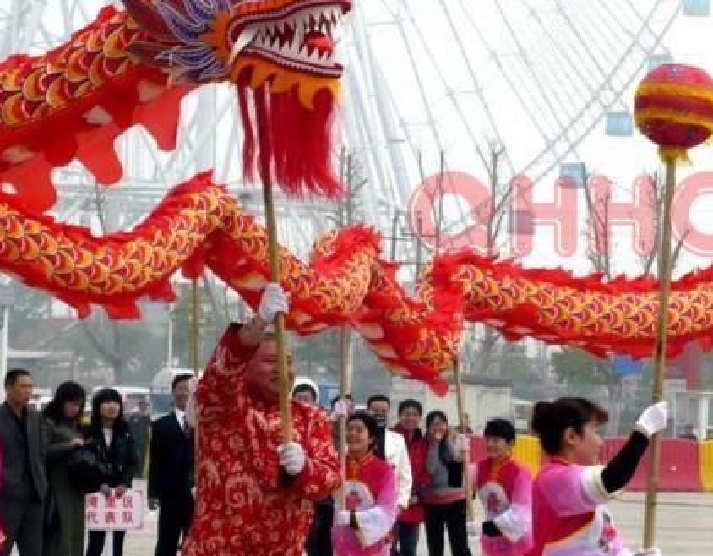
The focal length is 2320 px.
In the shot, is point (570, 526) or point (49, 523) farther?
point (49, 523)

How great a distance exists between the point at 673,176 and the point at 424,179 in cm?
4010

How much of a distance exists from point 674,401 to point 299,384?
4536 centimetres

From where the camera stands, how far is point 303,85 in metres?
8.81

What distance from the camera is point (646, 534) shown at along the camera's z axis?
8235mm

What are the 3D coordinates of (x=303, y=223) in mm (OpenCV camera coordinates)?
(-1174, -1191, 51162)

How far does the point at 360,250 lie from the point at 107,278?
216 centimetres

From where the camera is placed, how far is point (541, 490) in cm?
764

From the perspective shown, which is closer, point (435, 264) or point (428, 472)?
point (435, 264)

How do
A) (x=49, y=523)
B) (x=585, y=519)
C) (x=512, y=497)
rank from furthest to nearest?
(x=49, y=523) > (x=512, y=497) > (x=585, y=519)

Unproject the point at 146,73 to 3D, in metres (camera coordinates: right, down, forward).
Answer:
(-0.90, -0.87, 9.91)

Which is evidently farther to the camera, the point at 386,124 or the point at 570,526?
the point at 386,124

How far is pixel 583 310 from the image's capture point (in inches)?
601

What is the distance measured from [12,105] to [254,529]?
3.15m

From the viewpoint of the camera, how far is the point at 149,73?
990 cm

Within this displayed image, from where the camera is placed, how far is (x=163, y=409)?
4596cm

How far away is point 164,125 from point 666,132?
2464 millimetres

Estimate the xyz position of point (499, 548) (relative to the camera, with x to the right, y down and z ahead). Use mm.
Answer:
(812, 1537, 13171)

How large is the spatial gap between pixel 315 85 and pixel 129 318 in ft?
16.3

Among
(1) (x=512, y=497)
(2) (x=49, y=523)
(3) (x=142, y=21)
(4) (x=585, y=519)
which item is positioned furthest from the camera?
(2) (x=49, y=523)

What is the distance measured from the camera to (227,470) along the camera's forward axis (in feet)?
26.4

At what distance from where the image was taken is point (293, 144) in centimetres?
882

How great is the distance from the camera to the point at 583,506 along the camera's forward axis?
297 inches
